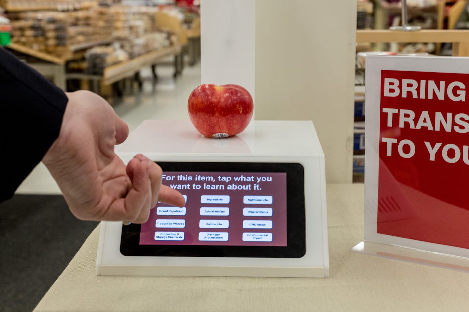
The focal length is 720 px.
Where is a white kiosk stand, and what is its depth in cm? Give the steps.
Location: (227, 204)
Edges: (101, 227), (325, 188)
Span in pixels = sqrt((325 - 101)^2 + (227 - 188)^2) = 227 px
Actual span ≈ 24.0 cm
Distance from the camera = focal length * actual span / span in pixels = 720 * 24.0 / 227 = 76.1 cm
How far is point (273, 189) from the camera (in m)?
0.766
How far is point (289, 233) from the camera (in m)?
0.753
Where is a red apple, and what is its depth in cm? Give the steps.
Location: (220, 109)
Edges: (187, 109), (253, 109)
Span in pixels = 253 - 187 = 66 px
Actual span ≈ 7.7 cm
Distance from the camera = focal length * actual span / span in pixels = 720 * 7.7 / 66 = 84.0 cm
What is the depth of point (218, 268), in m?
0.746
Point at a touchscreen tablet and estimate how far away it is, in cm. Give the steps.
Location: (226, 212)
Edges: (123, 228), (303, 201)
Span in pixels = sqrt((303 - 123)^2 + (228 - 201)^2) = 182 px
Actual span ≈ 19.3 cm
Distance from the camera = focal length * actual span / span in pixels = 720 * 19.3 / 182 = 76.4 cm
